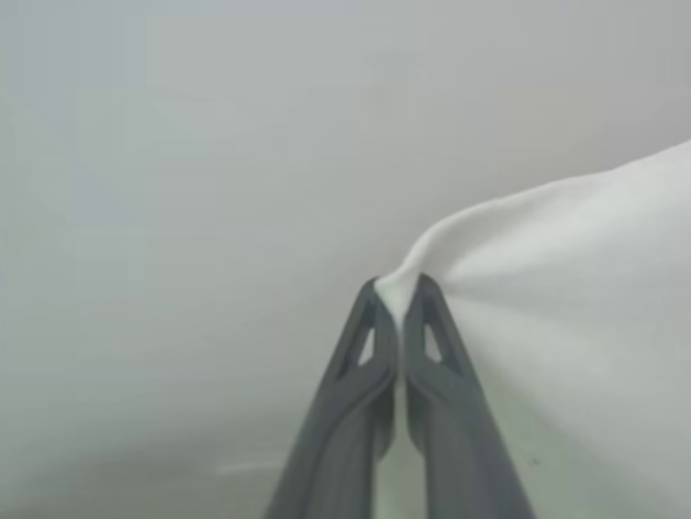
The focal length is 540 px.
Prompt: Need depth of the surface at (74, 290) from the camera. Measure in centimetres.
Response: 55.0 centimetres.

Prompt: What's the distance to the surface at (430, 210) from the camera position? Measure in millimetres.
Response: 473 millimetres.

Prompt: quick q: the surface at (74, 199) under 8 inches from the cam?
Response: No.

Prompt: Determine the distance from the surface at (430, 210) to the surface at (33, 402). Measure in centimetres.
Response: 48.3 centimetres.

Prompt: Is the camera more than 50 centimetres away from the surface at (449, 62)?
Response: No.

